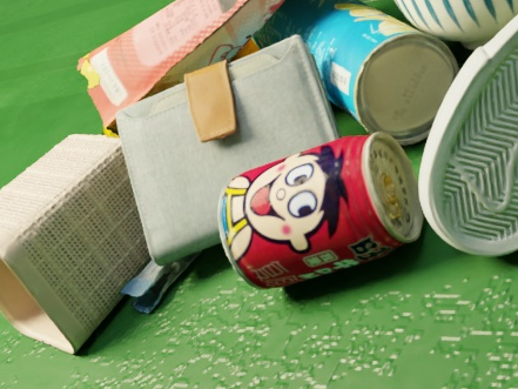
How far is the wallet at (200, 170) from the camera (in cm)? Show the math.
Edge pixels: (133, 196), (333, 112)
Physical size ≈ 13.1 cm
Apparent size = sqrt((333 - 133)^2 + (196 - 112)^2) = 217 px
Focal length ≈ 1080 px
Depth = focal length * physical size / apparent size = 1080 * 13.1 / 217 = 65.2 cm
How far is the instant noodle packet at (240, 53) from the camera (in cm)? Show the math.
Edge pixels: (104, 134), (256, 44)
Physical size ≈ 13.7 cm
Apparent size = sqrt((256 - 104)^2 + (134 - 44)^2) = 177 px
Depth = focal length * physical size / apparent size = 1080 * 13.7 / 177 = 83.6 cm
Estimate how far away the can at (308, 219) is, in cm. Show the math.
Edge pixels: (220, 242), (417, 181)
Physical size ≈ 11.0 cm
Apparent size = sqrt((417 - 220)^2 + (242 - 181)^2) = 206 px
Depth = focal length * physical size / apparent size = 1080 * 11.0 / 206 = 57.7 cm
